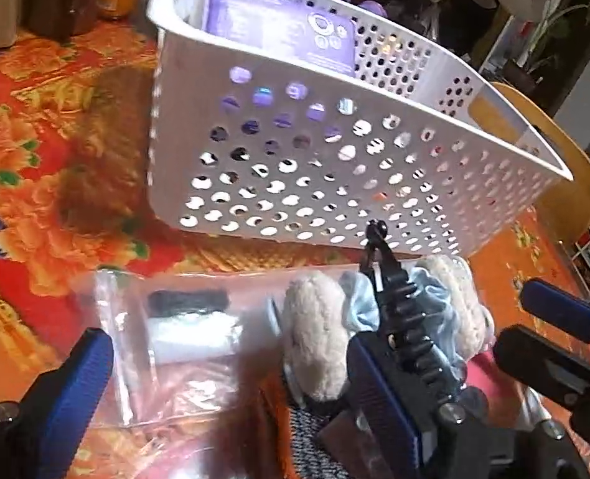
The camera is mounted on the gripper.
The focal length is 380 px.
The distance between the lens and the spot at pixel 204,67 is 12 cm.
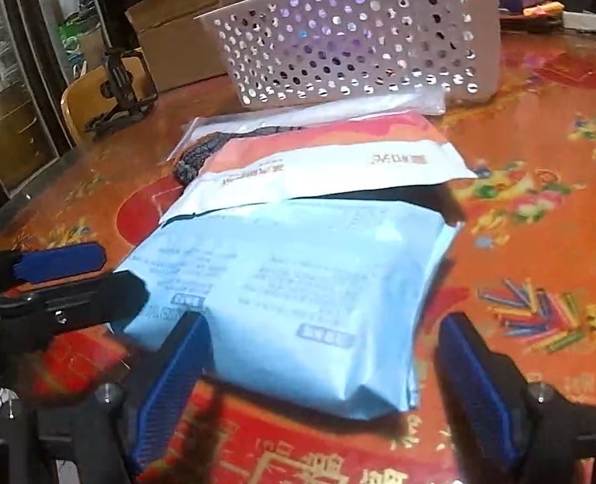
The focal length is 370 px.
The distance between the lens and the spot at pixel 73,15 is 172 cm.
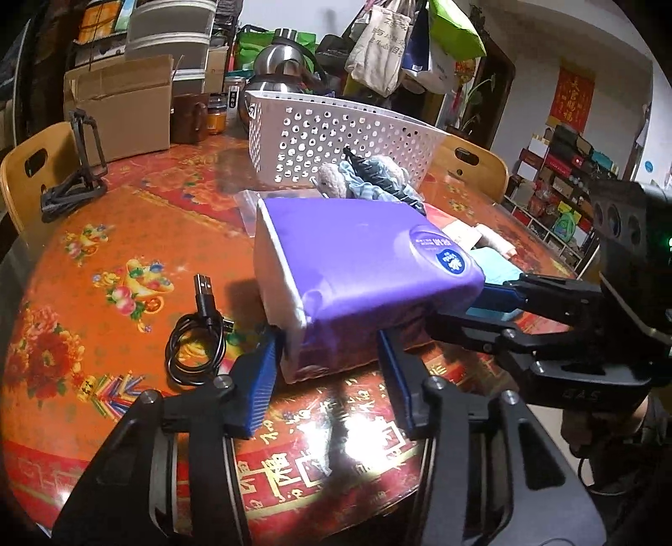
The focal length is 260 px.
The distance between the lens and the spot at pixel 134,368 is 12 cm.
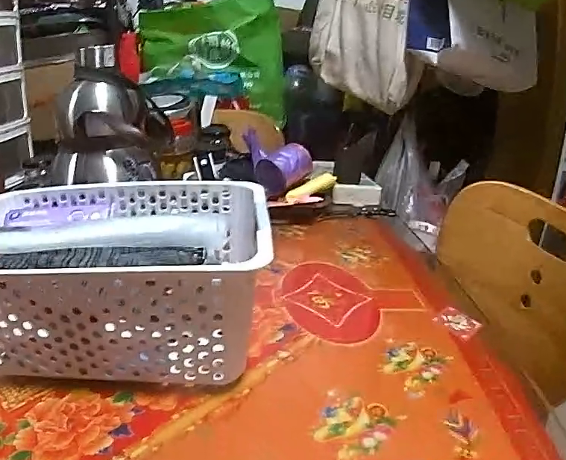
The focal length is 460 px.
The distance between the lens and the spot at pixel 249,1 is 112 cm.
